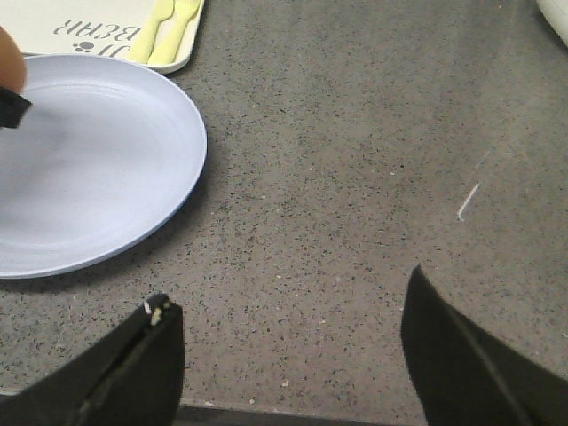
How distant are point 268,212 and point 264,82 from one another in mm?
167

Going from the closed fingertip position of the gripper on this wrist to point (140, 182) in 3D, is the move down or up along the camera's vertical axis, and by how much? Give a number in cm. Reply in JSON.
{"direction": "up", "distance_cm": 4.8}

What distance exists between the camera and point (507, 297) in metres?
0.32

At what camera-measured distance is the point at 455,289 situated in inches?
12.73

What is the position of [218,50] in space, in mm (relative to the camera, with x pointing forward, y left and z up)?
(478, 68, 166)

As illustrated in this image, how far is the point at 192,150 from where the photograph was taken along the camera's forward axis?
352 mm

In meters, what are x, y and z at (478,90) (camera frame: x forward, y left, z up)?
(0.486, -0.218, 0.123)

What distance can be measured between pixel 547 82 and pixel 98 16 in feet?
1.69

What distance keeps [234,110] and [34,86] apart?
176mm

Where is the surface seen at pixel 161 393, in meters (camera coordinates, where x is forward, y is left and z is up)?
(0.099, 0.027, -0.043)

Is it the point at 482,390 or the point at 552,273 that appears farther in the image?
the point at 552,273

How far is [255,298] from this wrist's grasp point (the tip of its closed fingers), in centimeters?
18.9

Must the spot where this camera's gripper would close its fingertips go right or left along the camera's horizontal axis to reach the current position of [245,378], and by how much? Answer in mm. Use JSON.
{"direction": "left", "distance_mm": 25}

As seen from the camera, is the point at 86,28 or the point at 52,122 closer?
the point at 52,122

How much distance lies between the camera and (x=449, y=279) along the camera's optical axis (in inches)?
12.95

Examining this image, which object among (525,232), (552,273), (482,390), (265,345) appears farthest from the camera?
(525,232)

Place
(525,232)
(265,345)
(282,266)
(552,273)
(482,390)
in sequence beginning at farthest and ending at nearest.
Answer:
(525,232) → (552,273) → (282,266) → (265,345) → (482,390)

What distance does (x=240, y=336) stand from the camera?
0.28 m

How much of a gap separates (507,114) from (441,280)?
0.771ft

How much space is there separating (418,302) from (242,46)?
43.9 cm

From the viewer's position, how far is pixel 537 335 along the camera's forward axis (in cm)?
30.7

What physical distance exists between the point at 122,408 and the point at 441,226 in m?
0.32

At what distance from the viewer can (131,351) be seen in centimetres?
8.5

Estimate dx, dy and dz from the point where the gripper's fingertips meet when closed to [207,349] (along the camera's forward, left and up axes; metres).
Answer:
(0.160, 0.050, -0.060)

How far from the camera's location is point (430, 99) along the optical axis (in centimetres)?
46.6

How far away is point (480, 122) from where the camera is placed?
451 mm
